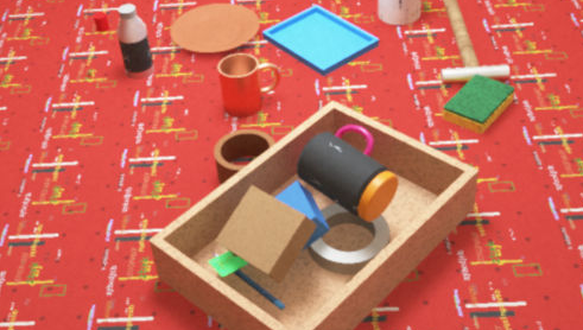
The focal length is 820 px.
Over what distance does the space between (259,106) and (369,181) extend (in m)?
0.37

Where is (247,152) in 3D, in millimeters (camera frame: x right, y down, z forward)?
(-70, -20, 1308)

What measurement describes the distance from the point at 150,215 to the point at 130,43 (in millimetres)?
367

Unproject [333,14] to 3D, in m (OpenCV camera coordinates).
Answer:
(0.080, -0.289, 1.583)

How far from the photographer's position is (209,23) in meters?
1.61

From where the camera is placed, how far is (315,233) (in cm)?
111.5

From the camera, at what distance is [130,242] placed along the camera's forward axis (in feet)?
3.89

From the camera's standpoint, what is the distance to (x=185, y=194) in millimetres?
1256

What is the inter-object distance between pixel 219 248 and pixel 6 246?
318mm

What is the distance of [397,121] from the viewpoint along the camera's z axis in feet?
4.45

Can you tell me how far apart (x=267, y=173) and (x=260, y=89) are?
0.22 meters

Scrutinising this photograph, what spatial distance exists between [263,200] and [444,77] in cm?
47.2

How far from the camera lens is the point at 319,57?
150.0 cm

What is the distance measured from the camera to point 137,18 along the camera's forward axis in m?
1.43

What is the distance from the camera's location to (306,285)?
43.57 inches

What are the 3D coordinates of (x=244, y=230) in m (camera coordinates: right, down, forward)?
(-0.063, 0.087, 1.085)

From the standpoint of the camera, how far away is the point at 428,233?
3.630 feet
